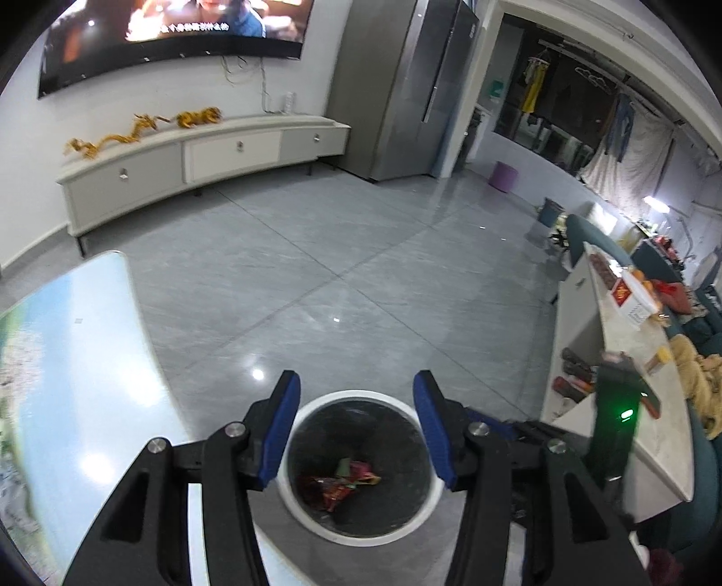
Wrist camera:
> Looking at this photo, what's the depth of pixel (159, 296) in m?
0.769
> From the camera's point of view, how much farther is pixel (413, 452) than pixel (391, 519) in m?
0.079
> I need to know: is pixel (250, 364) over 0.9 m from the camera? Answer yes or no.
no
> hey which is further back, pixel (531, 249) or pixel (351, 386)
pixel (531, 249)
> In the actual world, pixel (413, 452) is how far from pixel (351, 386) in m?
0.332
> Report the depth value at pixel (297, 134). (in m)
1.422
